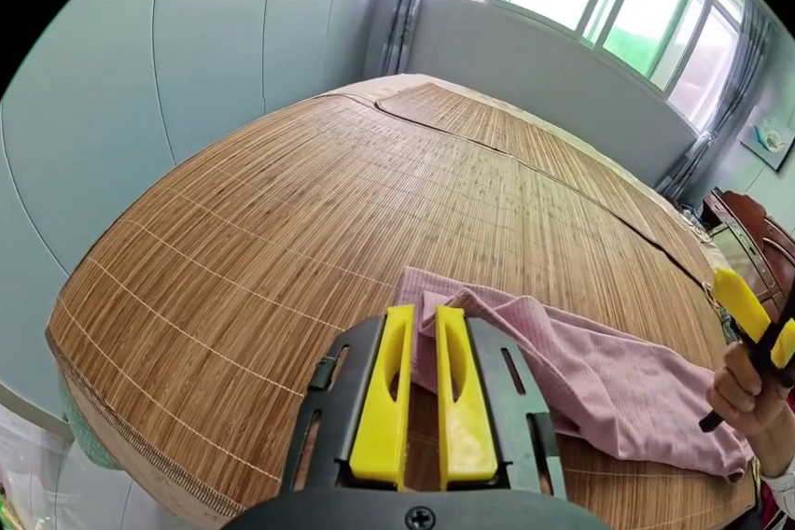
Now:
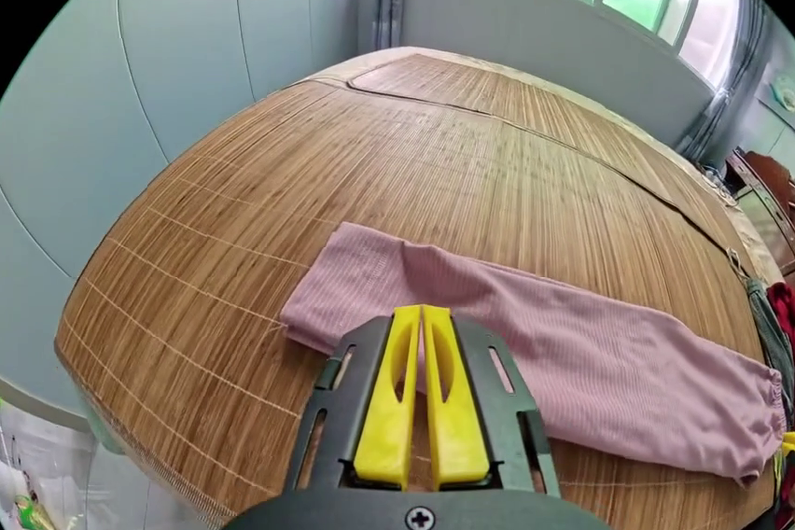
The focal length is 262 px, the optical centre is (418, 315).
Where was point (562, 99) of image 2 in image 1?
[560, 140]
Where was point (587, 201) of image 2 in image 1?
[592, 240]
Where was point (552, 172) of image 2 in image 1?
[564, 212]
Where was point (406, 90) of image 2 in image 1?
[429, 119]
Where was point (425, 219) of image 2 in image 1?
[474, 247]
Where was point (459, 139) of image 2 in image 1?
[487, 175]
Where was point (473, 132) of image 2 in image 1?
[497, 169]
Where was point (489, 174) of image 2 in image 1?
[517, 211]
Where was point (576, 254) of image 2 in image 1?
[590, 287]
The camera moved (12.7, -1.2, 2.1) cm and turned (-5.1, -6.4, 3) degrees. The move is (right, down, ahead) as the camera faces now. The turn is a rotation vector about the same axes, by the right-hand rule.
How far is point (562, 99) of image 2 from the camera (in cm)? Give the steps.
Same point in image 1: (560, 140)
Lens distortion: too large to triangulate
Depth by eye ≈ 99.7 cm
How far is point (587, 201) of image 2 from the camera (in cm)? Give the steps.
Same point in image 1: (592, 240)
Lens distortion: too large to triangulate
Depth by eye ≈ 49.8 cm
